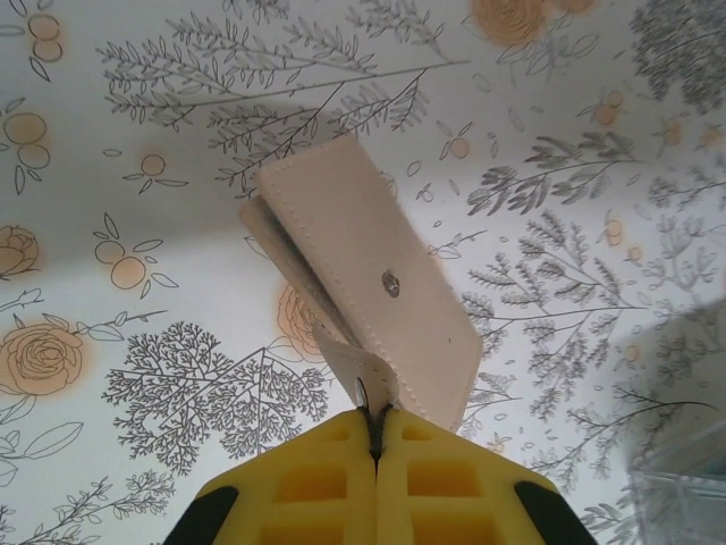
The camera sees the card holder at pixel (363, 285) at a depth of 13.5 cm.
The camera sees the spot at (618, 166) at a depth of 23.5 cm.
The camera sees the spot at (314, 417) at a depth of 19.0 cm.
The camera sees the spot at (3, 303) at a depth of 15.6 cm.
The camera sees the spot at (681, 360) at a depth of 25.2 cm.
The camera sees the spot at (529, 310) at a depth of 22.0 cm.
